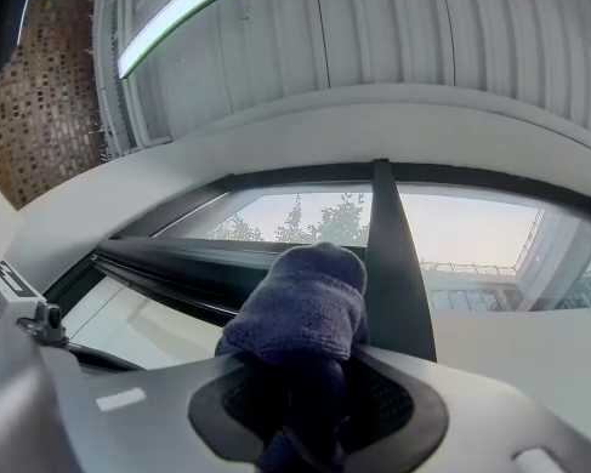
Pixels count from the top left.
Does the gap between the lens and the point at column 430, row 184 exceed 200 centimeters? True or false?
false
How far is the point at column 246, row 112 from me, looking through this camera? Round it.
The depth is 106 centimeters.
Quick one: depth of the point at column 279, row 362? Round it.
Around 7 centimeters.
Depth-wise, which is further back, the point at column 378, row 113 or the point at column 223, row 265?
the point at column 378, row 113
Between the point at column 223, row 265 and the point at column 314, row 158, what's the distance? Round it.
91 centimeters
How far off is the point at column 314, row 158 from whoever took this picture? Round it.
It's 97 centimeters away.
